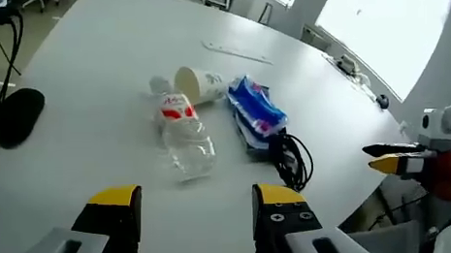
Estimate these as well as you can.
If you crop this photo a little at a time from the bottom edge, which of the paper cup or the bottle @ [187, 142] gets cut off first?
the bottle
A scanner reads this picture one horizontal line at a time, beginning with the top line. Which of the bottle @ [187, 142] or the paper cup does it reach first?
the paper cup
